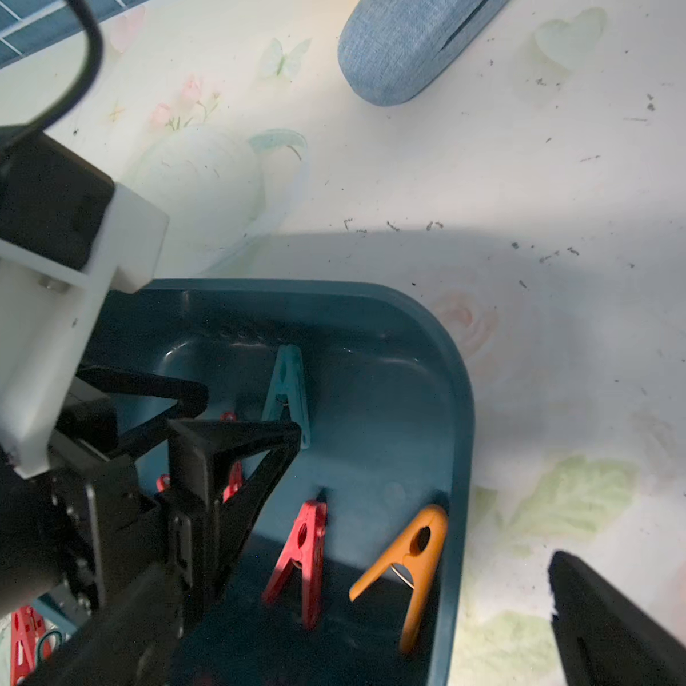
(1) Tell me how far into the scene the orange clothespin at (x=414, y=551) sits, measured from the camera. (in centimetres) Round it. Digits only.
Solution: 18
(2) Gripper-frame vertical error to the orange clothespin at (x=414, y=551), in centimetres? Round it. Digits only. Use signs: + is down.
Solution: 7
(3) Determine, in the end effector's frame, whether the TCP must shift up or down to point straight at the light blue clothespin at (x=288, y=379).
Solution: down
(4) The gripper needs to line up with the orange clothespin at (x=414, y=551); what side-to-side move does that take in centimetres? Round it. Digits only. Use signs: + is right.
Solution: 3
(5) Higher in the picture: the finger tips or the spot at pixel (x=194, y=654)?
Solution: The finger tips
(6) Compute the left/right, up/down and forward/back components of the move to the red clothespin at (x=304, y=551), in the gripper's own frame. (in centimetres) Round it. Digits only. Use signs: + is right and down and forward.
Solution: -3, 9, 7
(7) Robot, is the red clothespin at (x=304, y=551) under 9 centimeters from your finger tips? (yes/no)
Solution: No
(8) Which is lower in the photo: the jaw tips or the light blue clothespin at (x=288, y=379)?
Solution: The jaw tips
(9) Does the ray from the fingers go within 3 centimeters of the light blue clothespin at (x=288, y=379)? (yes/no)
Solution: No
